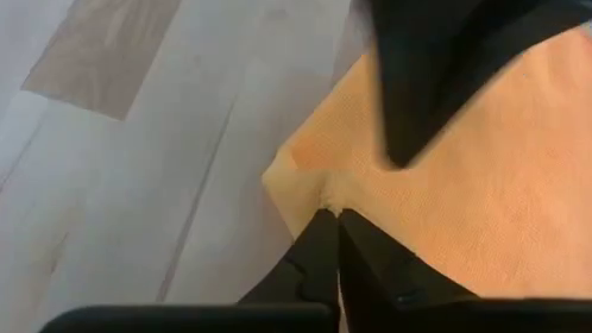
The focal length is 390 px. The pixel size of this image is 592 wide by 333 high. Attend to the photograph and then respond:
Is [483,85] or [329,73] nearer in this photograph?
[483,85]

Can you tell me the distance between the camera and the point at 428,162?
0.192m

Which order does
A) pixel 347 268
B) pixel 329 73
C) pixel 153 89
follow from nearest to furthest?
pixel 347 268 < pixel 153 89 < pixel 329 73

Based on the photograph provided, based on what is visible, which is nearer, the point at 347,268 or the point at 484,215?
the point at 347,268

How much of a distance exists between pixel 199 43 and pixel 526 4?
142 millimetres

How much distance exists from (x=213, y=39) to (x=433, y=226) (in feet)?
0.464

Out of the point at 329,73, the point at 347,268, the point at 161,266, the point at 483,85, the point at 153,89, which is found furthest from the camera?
the point at 329,73

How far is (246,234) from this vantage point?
0.547 feet

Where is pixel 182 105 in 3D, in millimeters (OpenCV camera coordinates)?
(-53, -29, 178)

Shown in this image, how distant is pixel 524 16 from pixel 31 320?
0.190 m

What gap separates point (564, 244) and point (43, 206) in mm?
241

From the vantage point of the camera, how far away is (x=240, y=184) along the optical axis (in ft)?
0.567

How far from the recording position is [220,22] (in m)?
0.197

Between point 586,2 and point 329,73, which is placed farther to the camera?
point 329,73

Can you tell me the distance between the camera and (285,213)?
0.563 feet

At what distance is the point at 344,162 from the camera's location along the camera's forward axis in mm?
183

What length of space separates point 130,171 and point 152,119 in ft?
0.085

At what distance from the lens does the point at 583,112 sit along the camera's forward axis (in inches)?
8.76

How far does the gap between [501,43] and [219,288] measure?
134mm

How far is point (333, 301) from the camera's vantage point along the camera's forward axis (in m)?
0.061

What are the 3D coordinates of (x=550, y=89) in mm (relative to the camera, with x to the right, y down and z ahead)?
(149, -45, 222)

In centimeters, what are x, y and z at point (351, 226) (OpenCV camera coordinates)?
(1.3, 1.4, 9.1)

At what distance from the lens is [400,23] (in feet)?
0.372
